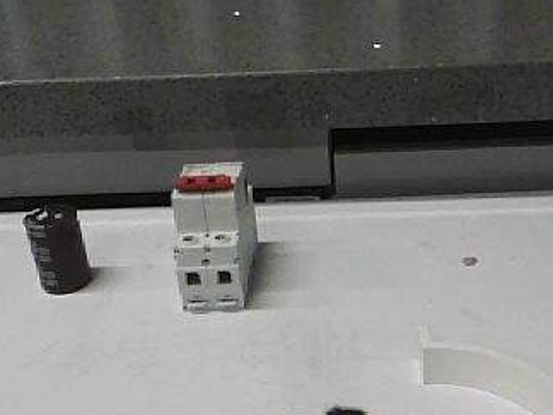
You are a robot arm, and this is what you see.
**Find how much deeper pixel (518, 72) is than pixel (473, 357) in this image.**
approximately 12.8 cm

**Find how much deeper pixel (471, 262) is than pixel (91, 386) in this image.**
approximately 7.5 cm

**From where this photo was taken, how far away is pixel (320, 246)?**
approximately 52.9 cm

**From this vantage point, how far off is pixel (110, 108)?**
approximately 55.1 cm

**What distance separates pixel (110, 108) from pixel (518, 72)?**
approximately 25.8 cm

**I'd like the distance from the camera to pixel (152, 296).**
approximately 49.4 cm

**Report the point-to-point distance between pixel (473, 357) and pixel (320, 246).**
approximately 16.3 cm

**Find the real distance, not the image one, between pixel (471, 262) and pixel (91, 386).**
approximately 22.9 cm

